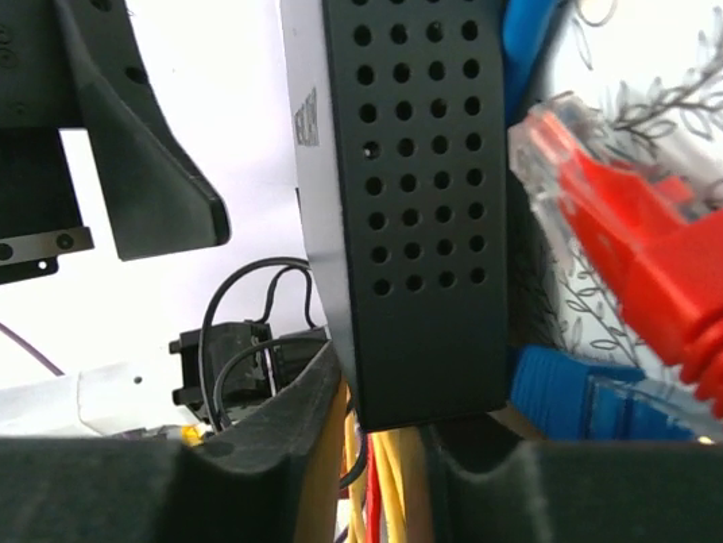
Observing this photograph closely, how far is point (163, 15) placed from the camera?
59.1 cm

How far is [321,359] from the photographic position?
126 mm

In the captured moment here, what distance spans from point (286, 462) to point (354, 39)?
0.06 meters

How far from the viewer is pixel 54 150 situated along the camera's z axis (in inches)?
7.94

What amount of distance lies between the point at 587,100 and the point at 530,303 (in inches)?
1.60

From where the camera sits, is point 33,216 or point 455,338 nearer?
point 455,338

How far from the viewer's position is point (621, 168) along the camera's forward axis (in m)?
0.06

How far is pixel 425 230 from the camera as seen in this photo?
0.08 meters

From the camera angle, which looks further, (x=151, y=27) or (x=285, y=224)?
(x=285, y=224)

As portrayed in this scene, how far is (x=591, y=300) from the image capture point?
0.08 metres

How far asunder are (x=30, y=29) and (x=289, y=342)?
0.33 metres

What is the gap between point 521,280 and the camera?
101 millimetres

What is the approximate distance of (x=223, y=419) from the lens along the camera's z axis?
43.5cm

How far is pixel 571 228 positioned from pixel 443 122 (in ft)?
0.08

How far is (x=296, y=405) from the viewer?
9.6 cm

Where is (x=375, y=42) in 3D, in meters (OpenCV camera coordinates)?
(0.002, -0.032, 0.074)

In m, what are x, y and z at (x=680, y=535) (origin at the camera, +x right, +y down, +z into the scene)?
(0.019, 0.015, 0.030)

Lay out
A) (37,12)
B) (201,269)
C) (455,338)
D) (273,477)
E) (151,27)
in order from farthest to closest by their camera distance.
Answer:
(201,269) > (151,27) > (37,12) > (455,338) > (273,477)

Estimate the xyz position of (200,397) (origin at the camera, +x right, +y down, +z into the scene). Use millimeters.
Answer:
(-132, 104, 436)

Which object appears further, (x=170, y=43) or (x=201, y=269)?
(x=201, y=269)

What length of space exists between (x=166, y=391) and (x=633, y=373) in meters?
0.43

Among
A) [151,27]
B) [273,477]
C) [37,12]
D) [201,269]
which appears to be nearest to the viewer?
[273,477]

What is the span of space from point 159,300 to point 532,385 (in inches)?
29.26
